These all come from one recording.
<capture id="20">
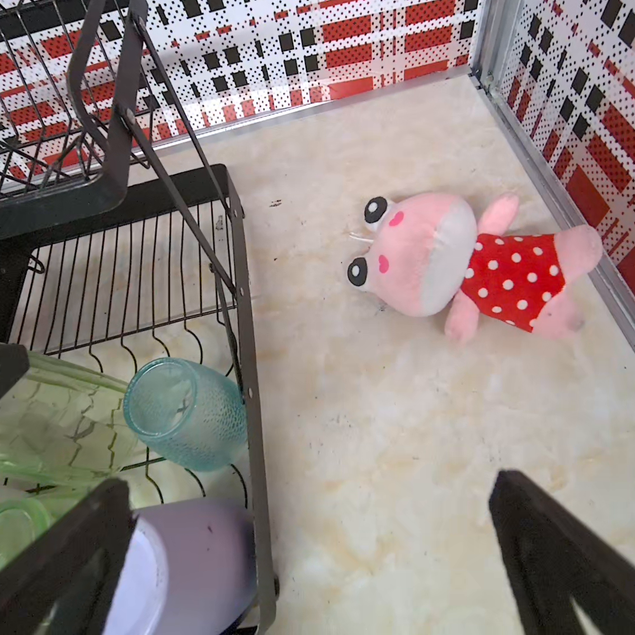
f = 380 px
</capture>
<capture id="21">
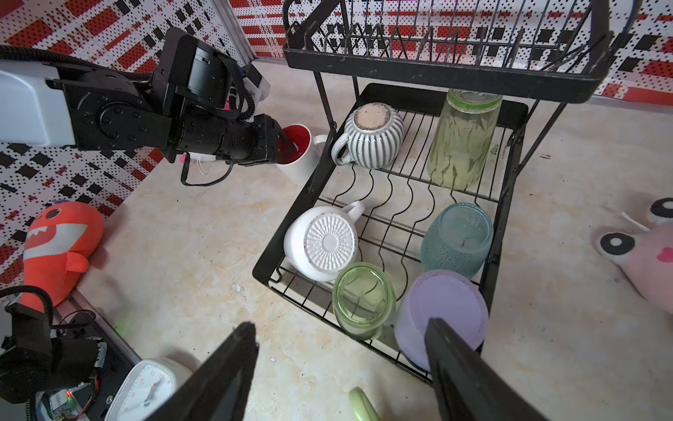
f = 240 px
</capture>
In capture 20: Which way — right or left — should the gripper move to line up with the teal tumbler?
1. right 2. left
2
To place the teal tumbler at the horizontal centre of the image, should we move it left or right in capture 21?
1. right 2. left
2
